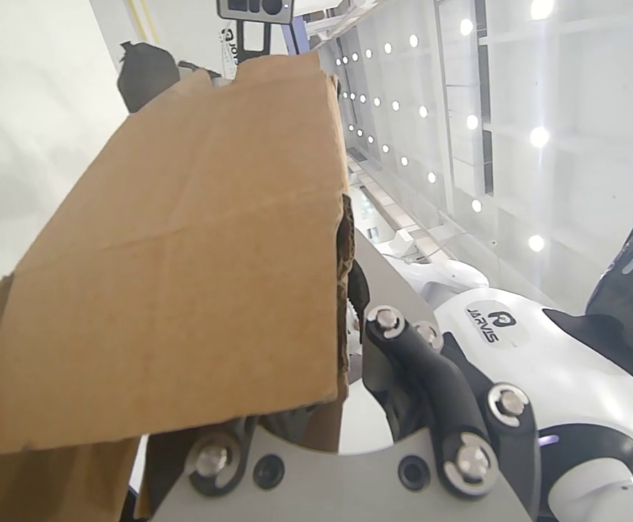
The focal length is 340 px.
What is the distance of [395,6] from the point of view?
5823mm

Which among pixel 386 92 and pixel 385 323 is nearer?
pixel 385 323

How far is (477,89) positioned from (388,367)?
619.1 cm

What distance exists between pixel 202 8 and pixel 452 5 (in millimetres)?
4293

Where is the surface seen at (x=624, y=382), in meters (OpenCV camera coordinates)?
(0.387, 0.156, 0.393)

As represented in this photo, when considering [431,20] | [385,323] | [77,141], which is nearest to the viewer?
[385,323]

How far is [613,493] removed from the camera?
305mm

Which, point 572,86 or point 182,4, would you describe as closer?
point 182,4

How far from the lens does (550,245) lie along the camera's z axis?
4698 millimetres

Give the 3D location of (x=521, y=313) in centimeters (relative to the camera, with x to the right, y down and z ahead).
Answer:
(28.1, 7.4, 44.8)

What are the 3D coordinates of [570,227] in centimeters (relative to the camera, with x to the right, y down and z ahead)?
(350.4, -43.9, 432.8)

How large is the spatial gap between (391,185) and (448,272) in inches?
294.18

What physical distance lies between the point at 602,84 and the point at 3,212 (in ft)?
16.760

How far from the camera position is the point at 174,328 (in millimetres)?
65

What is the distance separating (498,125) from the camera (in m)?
4.865

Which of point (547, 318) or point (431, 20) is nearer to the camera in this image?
point (547, 318)

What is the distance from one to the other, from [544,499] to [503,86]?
18.383 feet

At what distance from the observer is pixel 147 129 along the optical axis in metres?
0.114

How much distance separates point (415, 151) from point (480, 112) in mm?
1869

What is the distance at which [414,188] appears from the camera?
7340mm

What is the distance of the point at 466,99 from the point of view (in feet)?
17.253

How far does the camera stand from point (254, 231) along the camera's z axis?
71 millimetres

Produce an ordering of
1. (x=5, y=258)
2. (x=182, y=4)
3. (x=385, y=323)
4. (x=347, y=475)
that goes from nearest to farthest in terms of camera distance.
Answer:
1. (x=347, y=475)
2. (x=385, y=323)
3. (x=5, y=258)
4. (x=182, y=4)
